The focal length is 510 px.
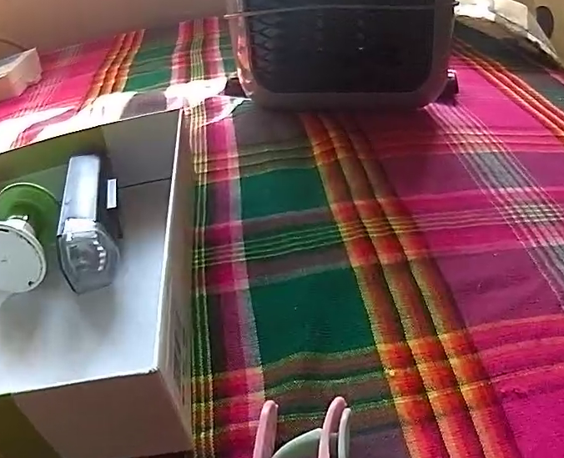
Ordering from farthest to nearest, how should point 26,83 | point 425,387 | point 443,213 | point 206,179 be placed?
point 26,83
point 206,179
point 443,213
point 425,387

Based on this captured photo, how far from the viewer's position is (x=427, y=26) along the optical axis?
0.782ft

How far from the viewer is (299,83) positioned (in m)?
0.266

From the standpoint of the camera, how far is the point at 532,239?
0.188 m

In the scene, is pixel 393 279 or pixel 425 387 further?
pixel 393 279

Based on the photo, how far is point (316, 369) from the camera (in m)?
0.146

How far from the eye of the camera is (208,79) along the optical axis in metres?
0.355

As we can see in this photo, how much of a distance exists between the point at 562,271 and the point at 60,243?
0.592 ft

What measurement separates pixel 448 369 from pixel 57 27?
563 mm

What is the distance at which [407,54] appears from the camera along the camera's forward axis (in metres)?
0.249

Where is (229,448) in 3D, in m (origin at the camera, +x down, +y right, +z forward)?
(0.058, -0.015, 0.127)

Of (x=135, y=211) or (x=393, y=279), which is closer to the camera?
(x=393, y=279)

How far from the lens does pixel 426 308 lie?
162 mm

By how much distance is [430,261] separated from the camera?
0.590 feet

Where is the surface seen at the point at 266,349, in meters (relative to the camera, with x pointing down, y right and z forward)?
(0.037, -0.005, 0.153)

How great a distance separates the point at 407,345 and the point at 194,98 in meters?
0.226

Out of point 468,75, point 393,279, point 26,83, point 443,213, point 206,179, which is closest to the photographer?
point 393,279

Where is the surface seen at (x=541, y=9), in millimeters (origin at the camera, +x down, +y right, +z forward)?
(-229, 239, 423)

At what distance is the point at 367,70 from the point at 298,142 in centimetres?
5.2

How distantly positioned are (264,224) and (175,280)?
0.221 feet

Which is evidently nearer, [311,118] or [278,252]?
[278,252]

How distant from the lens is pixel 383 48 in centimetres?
24.9

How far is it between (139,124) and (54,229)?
58 mm
